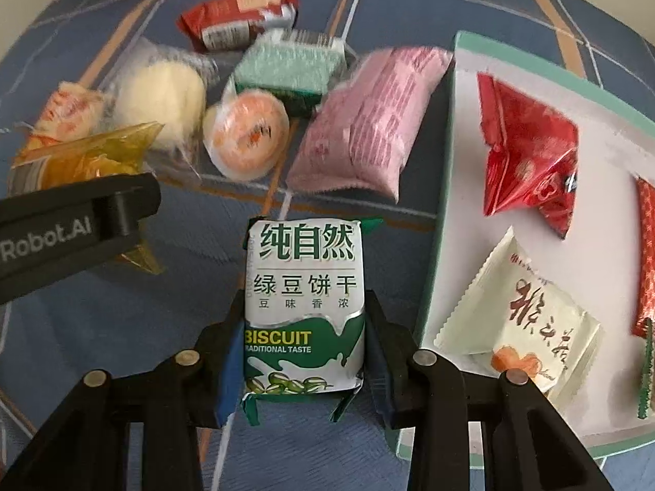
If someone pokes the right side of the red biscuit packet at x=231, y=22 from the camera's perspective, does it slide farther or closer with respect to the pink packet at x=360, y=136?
Farther
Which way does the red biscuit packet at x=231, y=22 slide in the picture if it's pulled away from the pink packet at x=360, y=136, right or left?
Left
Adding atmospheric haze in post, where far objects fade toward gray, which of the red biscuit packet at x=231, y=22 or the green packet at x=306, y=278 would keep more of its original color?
The green packet
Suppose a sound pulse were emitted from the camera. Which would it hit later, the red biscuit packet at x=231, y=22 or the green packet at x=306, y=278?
The red biscuit packet
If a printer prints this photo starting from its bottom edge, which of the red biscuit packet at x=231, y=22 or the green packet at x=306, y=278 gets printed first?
The green packet
